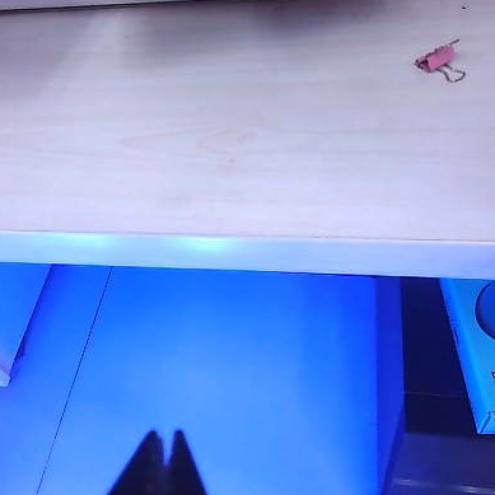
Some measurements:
The small pink binder clip at (435, 61) on the left side of the tool? (yes/no)
no
Tool tip moves 16 inches along its heading. Still short of the small pink binder clip at (435, 61) afterwards? (yes/no)
no
